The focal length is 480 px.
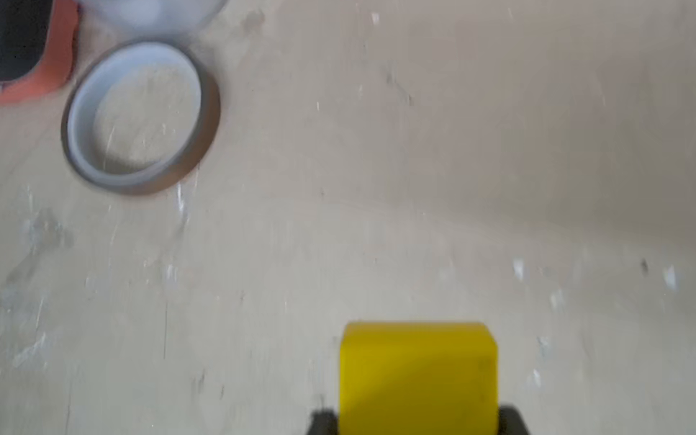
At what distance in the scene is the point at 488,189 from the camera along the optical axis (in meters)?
0.253

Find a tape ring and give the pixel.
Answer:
(140,115)

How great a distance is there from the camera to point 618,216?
0.766 feet

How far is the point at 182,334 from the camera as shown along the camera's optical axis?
0.278 m

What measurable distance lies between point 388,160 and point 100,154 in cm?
17.8

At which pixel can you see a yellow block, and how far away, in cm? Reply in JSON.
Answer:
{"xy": [417, 372], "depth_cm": 8.8}

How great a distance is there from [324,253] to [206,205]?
76 millimetres

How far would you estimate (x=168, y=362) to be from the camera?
276 millimetres

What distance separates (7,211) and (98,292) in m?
0.085

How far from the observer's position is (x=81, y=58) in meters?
0.339

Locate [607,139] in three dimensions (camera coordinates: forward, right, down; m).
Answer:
(0.243, 0.139, -0.039)

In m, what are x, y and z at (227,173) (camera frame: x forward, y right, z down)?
(0.293, -0.068, -0.025)

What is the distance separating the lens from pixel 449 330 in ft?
0.300

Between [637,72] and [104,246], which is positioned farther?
[104,246]

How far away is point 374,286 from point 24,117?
0.253 meters

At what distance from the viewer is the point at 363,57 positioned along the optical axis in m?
0.289

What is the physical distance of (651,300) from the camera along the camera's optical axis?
222 millimetres

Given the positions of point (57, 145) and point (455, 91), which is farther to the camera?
point (57, 145)
